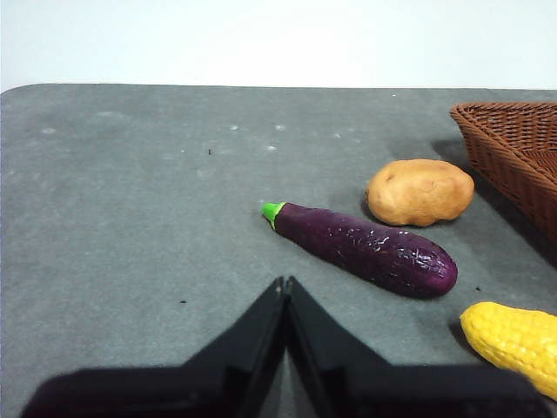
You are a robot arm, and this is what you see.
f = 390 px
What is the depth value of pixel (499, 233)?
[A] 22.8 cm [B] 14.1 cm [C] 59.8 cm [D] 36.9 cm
D
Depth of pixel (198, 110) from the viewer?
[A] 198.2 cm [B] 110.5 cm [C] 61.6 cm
C
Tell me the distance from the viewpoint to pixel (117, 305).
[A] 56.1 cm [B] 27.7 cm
B
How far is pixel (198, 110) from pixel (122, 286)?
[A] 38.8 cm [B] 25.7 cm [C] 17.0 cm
A
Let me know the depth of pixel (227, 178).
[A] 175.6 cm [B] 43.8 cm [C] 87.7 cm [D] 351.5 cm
B
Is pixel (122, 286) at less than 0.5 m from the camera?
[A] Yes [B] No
A
